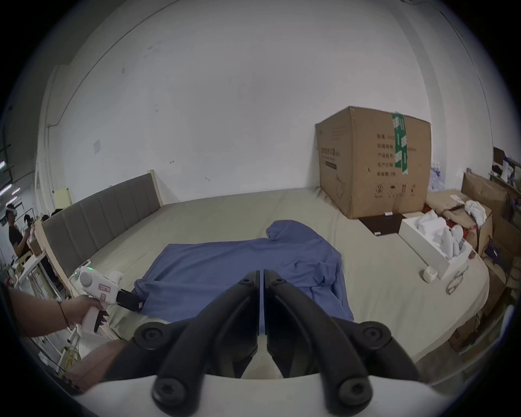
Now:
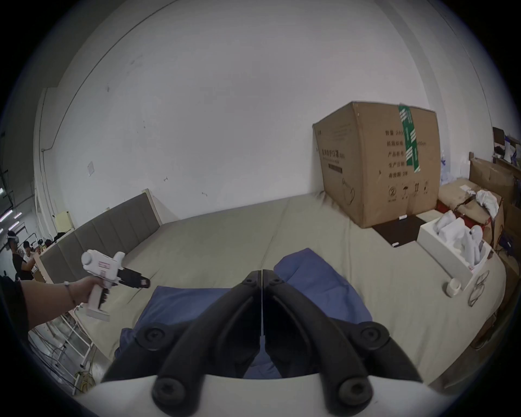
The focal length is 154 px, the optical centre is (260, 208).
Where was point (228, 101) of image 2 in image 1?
[238, 95]
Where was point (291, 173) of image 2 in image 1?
[290, 167]
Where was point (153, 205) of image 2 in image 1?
[156, 186]
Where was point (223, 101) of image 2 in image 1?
[234, 94]
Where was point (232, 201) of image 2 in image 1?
[233, 188]
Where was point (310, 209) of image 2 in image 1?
[304, 200]
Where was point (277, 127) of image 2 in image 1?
[281, 123]
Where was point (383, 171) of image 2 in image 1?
[371, 169]
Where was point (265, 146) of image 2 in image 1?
[268, 140]
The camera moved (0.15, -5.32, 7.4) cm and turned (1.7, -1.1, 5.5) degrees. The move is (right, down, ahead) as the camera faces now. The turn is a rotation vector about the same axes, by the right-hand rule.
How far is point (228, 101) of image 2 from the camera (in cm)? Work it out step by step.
Match in image 1: (238, 95)
Lens distortion: too large to triangulate
Depth ≈ 93.1 cm
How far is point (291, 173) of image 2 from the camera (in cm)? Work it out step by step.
Match in image 1: (290, 167)
Lens distortion: small
With the camera's turn undone = (290, 167) rotated by (-1.7, 1.1, -5.5) degrees = (289, 169)
Disparity in y = 169 - 173 = -4 px, too small to triangulate
Depth ≈ 109.3 cm
